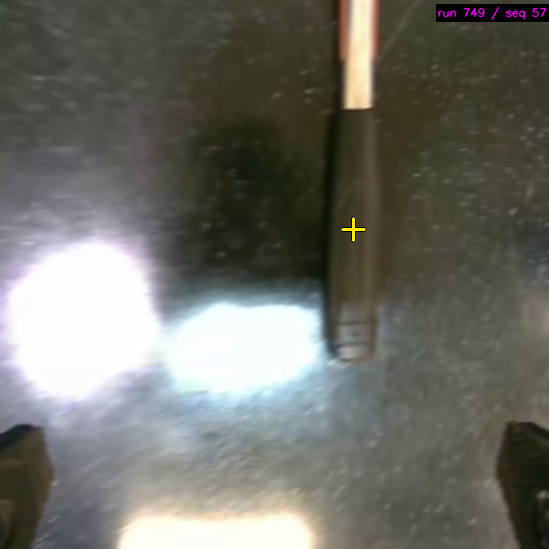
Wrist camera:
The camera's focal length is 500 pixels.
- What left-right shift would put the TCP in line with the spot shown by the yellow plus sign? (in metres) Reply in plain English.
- From here, 0.023 m to the right.
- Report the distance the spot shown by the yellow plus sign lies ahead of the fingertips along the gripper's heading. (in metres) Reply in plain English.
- About 0.075 m, forward only.
